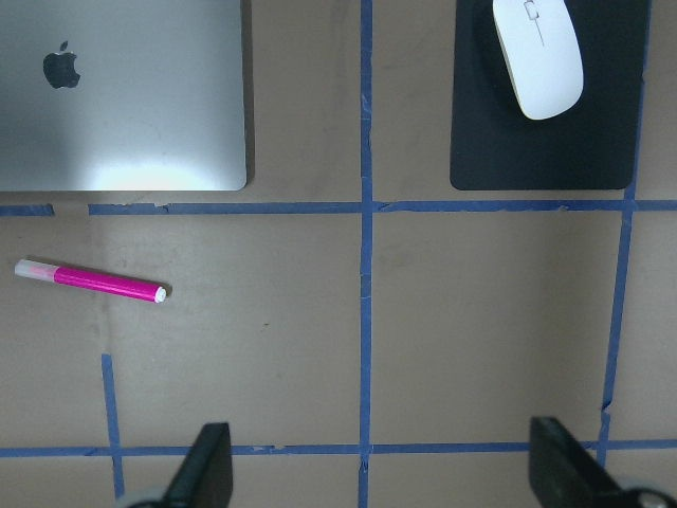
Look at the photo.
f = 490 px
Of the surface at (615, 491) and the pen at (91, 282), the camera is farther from the pen at (91, 282).
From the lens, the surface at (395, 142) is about 17.0 in away.
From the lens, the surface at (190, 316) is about 18.1 in away.
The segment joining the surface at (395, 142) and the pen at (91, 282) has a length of 11.7 in.
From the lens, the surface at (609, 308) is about 18.2 in away.
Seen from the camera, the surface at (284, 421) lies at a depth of 18.9 in.
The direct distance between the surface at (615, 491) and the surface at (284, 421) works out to 15.9 in.
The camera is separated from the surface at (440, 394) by 18.8 in.
